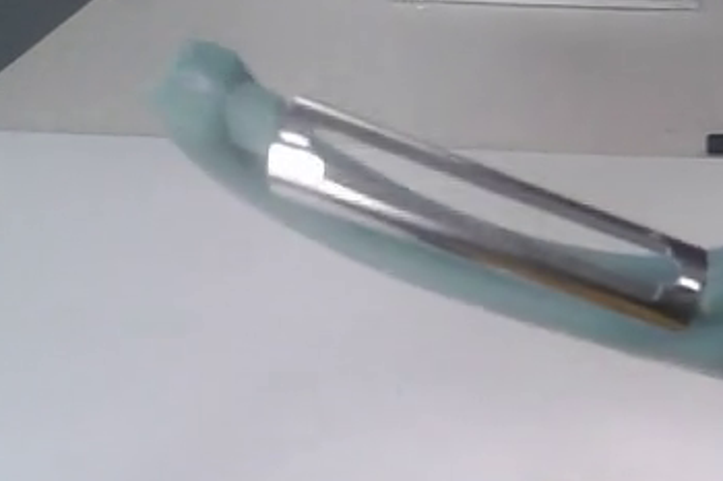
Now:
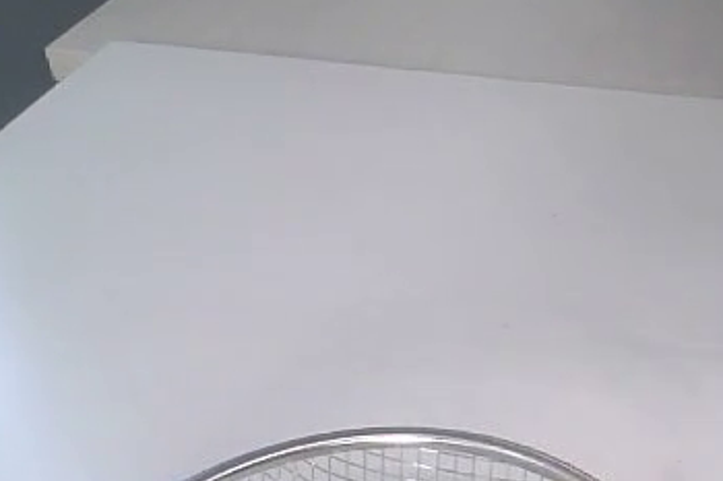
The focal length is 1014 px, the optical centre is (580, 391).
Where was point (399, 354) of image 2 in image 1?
[292, 427]
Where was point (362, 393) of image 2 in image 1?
[255, 471]
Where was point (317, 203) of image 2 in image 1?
[202, 281]
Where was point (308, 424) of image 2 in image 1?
out of view
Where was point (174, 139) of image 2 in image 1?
[52, 226]
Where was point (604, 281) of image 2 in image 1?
[496, 340]
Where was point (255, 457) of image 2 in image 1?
out of view
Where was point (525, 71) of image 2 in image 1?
[410, 136]
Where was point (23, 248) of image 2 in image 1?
out of view
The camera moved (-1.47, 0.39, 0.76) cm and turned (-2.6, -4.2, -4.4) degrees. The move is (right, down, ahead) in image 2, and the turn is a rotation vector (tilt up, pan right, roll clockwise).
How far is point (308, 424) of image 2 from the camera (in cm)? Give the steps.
Same point in image 1: out of view, so can't triangulate
Depth by eye ≈ 45.1 cm
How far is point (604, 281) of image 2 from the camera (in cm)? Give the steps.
Same point in image 1: (496, 340)
Lens distortion: small
With the camera's turn undone = (496, 340) rotated by (2.6, 4.2, 4.4) degrees = (576, 291)
Parallax in x = 576 - 604 = -28 px
Pixels from centre = 576 - 580 = -4 px
Depth = (focal length * move right - pixels from centre * move ahead) / parallax = (1014 * (-1.47) - (-4) * 0.76) / (-28) = (-1490.58 - (-3.04)) / (-28) = -1487.54 / (-28) = 53.1 cm
